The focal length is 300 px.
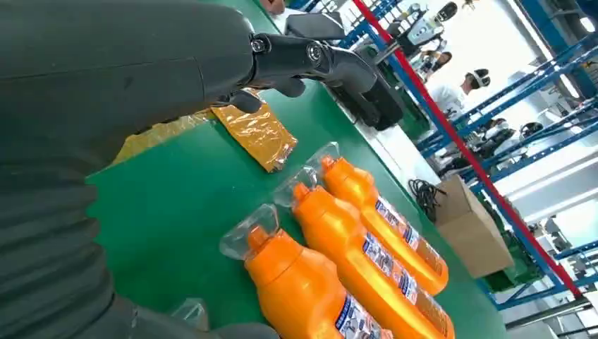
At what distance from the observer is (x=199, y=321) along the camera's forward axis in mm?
199

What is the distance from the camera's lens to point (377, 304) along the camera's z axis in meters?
0.35

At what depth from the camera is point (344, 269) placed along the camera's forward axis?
0.35 metres

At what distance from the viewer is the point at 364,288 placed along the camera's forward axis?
0.35m

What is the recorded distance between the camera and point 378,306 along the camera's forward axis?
349mm
